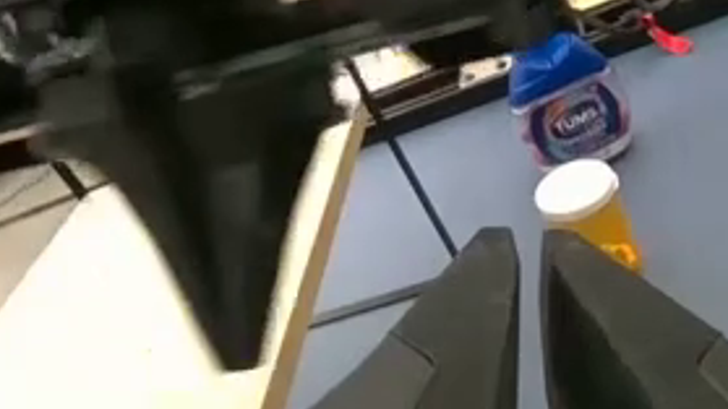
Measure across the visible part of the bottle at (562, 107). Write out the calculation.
Physical size: about 7.0 cm
Opposite edges: (520, 128), (616, 81)
Size in the image = sqrt((616 - 520)^2 + (128 - 81)^2) = 107 px
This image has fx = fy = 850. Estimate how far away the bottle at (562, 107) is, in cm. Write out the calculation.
Depth = focal length * physical size / size in the image = 850 * 7.0 / 107 = 55.6 cm
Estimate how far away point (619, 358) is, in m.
0.07
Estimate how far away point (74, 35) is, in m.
0.21
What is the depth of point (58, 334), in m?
0.39
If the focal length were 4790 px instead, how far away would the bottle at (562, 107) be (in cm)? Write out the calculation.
Depth = focal length * physical size / size in the image = 4790 * 7.0 / 107 = 313.4 cm
